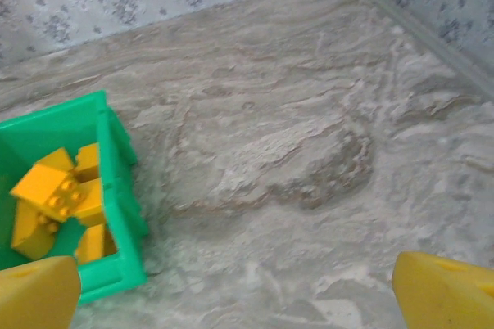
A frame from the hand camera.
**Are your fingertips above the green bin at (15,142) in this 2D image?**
no

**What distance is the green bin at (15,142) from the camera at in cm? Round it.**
31 cm

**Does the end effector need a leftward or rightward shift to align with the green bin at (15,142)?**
left

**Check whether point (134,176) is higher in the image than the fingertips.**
yes

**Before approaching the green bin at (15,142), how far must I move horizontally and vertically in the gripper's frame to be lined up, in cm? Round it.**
left 22 cm and down 6 cm

